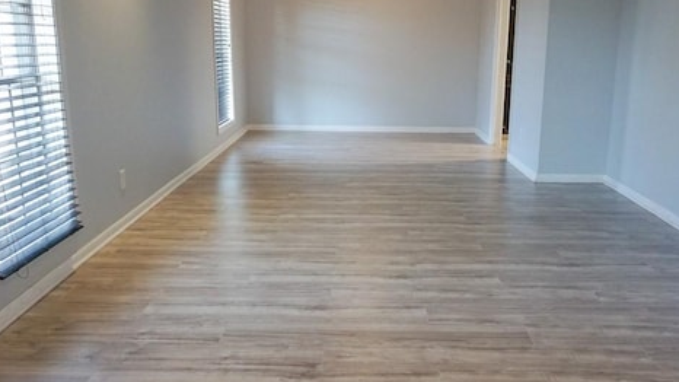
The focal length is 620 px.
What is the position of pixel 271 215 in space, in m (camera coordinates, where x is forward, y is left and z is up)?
(4.44, 0.48, -0.17)

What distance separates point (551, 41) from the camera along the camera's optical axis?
5.08 metres

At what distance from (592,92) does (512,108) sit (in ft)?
3.79

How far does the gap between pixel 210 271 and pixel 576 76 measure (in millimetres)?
3514

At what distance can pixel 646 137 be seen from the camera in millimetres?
4614

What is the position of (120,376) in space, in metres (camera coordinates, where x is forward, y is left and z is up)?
(2.31, 0.81, -0.69)

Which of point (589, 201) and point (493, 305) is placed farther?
point (589, 201)

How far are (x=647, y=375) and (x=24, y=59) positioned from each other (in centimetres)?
301

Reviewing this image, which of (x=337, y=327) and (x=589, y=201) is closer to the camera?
(x=337, y=327)

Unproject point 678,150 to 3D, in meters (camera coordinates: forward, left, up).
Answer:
(4.14, -2.31, 0.27)

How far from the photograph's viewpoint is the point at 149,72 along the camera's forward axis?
15.0ft

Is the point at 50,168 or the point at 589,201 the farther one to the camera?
the point at 589,201

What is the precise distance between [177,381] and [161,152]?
114 inches

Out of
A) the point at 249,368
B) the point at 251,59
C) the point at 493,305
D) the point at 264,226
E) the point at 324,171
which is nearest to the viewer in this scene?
the point at 249,368

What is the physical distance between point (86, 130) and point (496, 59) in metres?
5.13

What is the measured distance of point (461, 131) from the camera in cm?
851

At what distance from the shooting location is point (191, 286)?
10.4 feet

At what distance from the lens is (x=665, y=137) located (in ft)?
14.2

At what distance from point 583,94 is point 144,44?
354cm

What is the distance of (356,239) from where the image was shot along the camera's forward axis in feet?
12.7

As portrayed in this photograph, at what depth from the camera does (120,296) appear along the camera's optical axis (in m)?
3.04

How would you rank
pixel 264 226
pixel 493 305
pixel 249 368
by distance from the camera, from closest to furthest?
pixel 249 368, pixel 493 305, pixel 264 226

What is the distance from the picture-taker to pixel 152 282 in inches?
127
